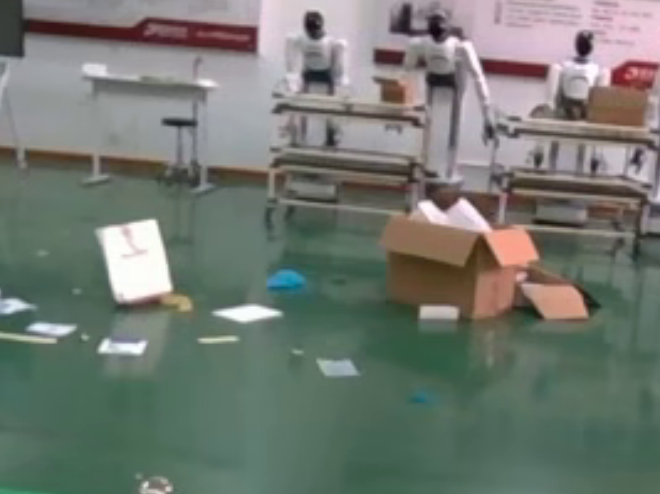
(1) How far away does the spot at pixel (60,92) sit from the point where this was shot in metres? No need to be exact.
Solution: It's roughly 6.0 meters from the lens.
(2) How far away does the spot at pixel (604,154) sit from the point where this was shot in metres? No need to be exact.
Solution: It's roughly 5.4 meters from the lens.
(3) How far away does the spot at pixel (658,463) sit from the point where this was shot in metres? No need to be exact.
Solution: It's roughly 2.7 meters from the lens.
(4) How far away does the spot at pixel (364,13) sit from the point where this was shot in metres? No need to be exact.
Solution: It's roughly 5.6 meters from the lens.
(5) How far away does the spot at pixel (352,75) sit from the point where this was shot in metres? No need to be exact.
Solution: It's roughly 5.7 meters from the lens.
